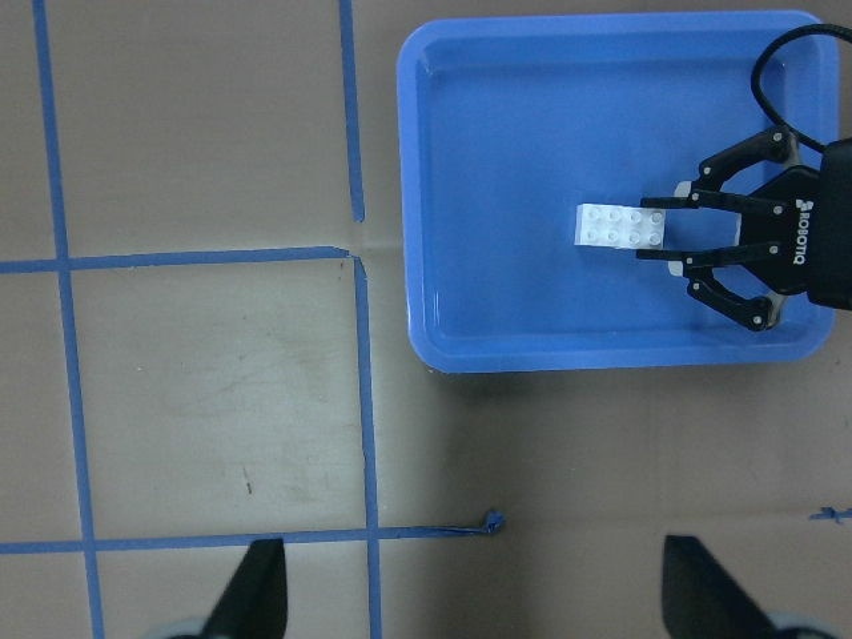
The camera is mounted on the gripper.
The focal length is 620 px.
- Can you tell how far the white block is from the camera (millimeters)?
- 481 mm.
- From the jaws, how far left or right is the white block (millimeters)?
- Right by 122 mm.
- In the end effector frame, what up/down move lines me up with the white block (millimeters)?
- Up by 96 mm.
